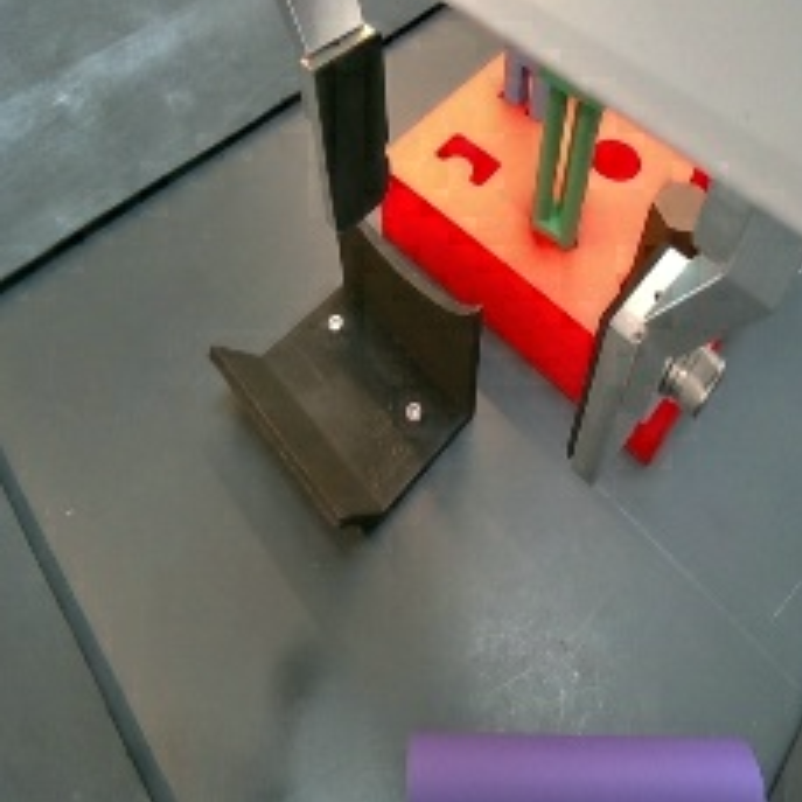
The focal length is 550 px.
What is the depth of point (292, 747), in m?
0.261
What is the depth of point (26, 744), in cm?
23.2
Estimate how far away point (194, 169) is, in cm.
44.6
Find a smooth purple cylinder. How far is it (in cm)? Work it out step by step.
Pixel: (464, 789)
Edges: (407, 786), (761, 792)
Apparent size = sqrt((761 - 407)^2 + (792 - 786)^2) = 354 px
Actual size: about 14.8 cm
Distance = focal length * actual size / apparent size = 550 * 14.8 / 354 = 23.0 cm
